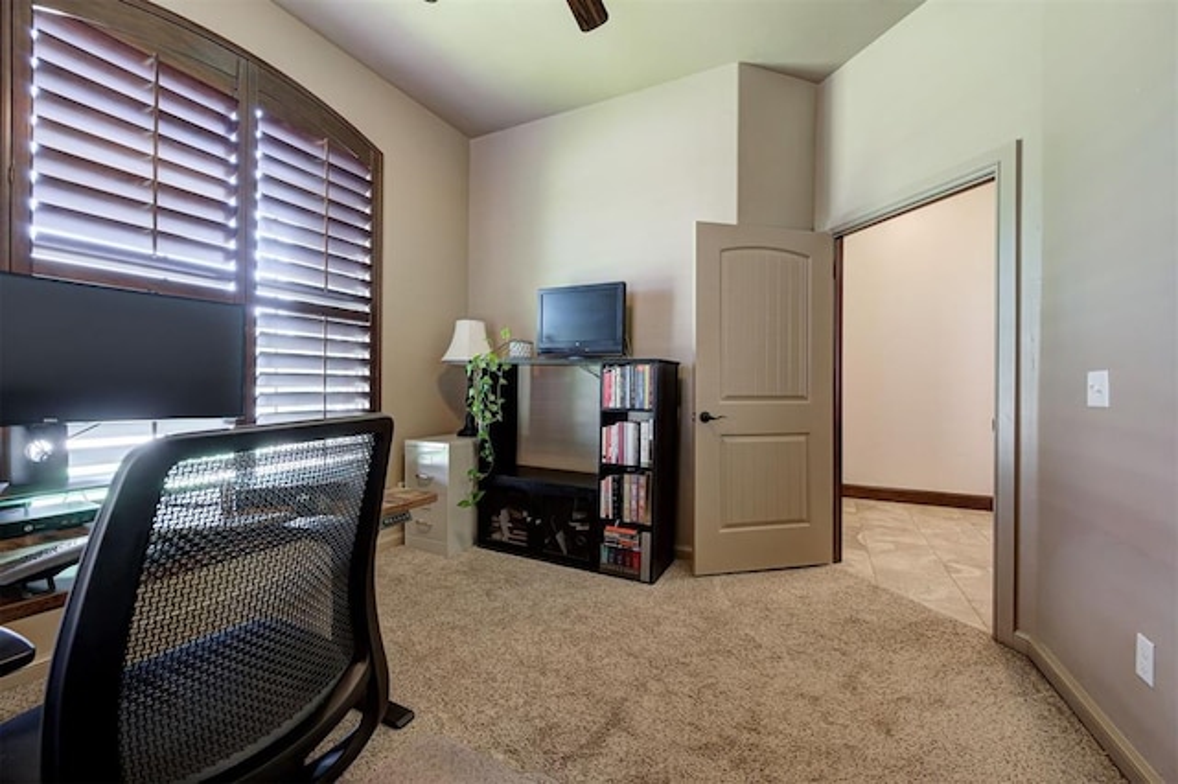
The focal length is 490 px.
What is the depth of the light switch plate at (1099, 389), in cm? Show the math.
Edge pixels: (1098, 370), (1098, 408)
Real span: about 11.9 cm
Span in the image = 408 - 370 = 38 px
Distance from the camera = focal length * real span / span in the image = 490 * 11.9 / 38 = 153.4 cm
